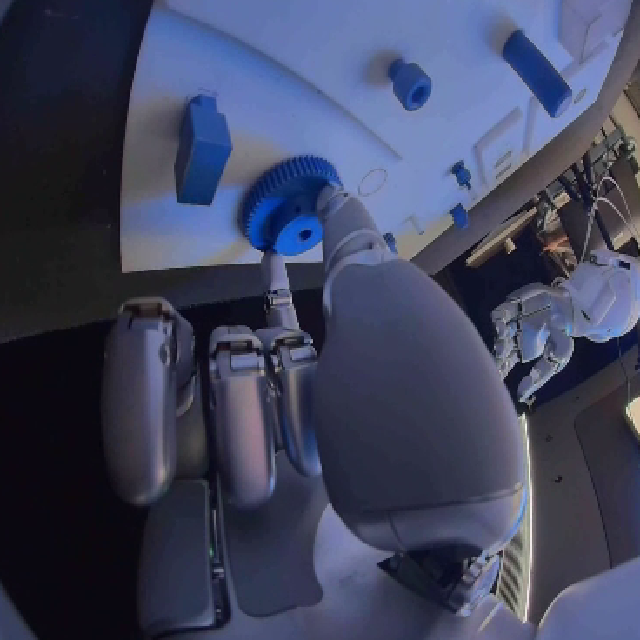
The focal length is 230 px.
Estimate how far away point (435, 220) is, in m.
0.288
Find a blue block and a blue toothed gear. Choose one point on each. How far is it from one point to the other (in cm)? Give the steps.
Blue block: at (204, 148), depth ≈ 5.5 cm
Blue toothed gear: at (280, 213), depth ≈ 11.5 cm
Offset in the image plane ≈ 1.0 cm
Depth offset = 11.5 − 5.5 = 6.0 cm
Total distance = √(offset in the image plane² + depth offset²) = √(1.0² + 6.0²) = 6.1 cm
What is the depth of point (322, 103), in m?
0.088
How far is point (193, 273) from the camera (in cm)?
14.4
